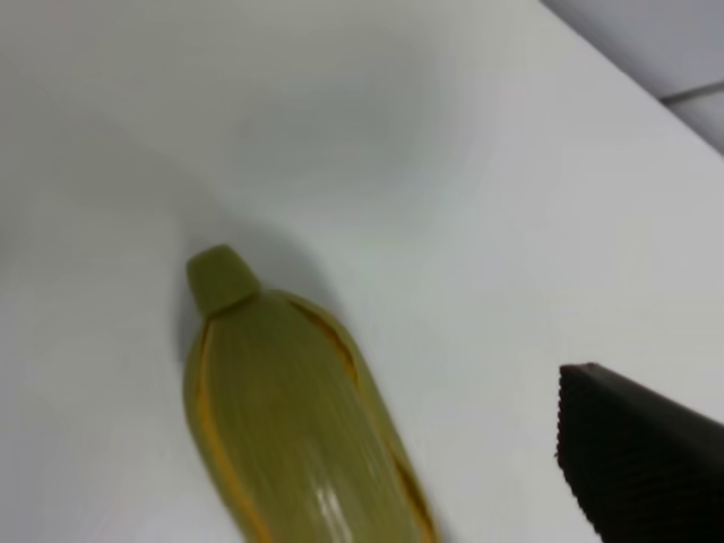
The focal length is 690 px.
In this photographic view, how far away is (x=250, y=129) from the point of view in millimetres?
201

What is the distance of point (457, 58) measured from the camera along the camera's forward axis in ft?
0.692

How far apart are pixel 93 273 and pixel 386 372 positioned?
9.0 cm

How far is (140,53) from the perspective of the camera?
0.637 ft

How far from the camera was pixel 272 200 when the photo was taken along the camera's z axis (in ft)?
0.664

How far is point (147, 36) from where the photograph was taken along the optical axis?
19.4cm

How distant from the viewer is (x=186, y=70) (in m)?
0.197

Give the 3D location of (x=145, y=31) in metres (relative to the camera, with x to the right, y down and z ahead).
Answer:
(-0.061, -0.067, 0.194)

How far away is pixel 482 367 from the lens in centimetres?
21.9

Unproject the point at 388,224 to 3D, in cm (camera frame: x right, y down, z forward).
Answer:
(0.7, -1.5, 20.9)

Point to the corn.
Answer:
(295, 430)

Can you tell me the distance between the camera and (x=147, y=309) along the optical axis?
0.644ft

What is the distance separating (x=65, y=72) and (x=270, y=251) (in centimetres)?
7.4

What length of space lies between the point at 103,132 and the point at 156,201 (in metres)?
0.023

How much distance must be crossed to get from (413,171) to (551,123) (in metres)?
0.048
